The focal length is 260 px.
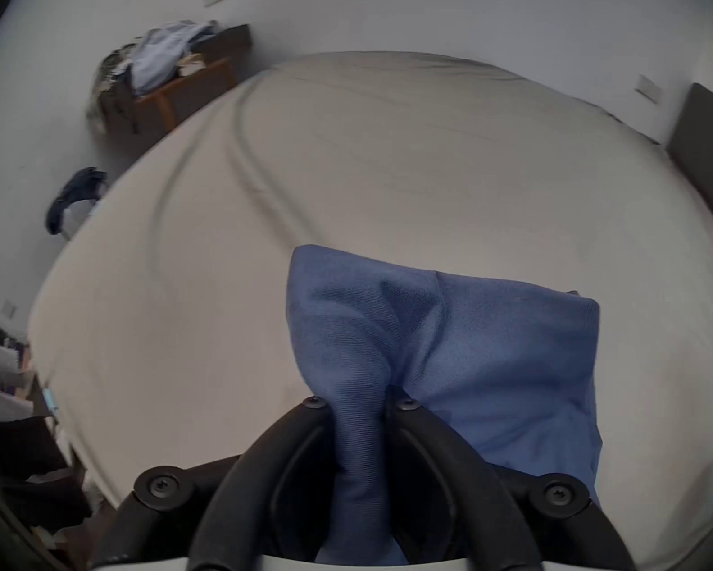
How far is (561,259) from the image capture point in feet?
0.712

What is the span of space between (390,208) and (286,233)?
0.117 metres

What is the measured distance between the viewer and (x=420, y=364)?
5.12 inches

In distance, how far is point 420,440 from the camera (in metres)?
0.069

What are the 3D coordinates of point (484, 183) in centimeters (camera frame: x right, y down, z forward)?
(16.5, -13.1, 28.6)

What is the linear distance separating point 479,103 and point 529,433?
0.634 meters

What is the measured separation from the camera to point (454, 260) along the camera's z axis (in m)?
0.230

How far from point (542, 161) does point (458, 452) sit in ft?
1.484

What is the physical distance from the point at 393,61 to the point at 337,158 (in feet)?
2.513

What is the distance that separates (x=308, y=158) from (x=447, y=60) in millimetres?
911

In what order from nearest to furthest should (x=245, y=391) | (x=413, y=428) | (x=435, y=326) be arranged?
1. (x=413, y=428)
2. (x=435, y=326)
3. (x=245, y=391)

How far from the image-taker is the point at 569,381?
0.123 meters

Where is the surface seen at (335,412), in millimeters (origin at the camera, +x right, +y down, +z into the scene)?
(-8, 50, 93)

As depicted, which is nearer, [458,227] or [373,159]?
[458,227]

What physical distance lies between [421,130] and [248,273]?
0.352 meters

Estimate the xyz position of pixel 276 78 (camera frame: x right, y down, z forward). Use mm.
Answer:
(-296, -731, 689)

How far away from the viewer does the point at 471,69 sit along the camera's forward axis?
0.658 metres

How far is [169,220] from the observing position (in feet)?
1.015

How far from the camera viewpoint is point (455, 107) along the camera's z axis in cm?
43.0

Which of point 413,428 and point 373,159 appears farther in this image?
point 373,159

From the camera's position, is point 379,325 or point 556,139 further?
point 556,139

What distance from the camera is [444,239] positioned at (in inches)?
9.59

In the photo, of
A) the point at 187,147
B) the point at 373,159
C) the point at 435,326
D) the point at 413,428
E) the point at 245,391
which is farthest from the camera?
the point at 187,147
